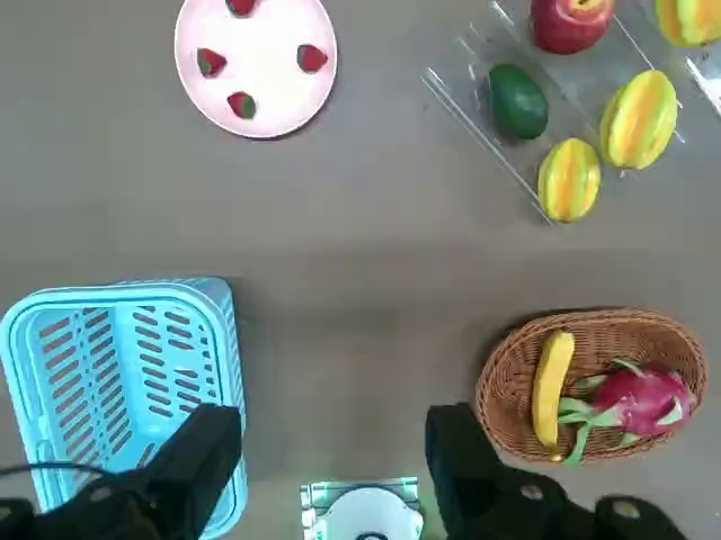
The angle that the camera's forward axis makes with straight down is 15°.
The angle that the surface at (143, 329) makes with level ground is 1°.
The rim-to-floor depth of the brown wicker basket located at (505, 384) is 5.5 cm.
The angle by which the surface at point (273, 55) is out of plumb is 89°.
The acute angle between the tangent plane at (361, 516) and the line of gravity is 1°.
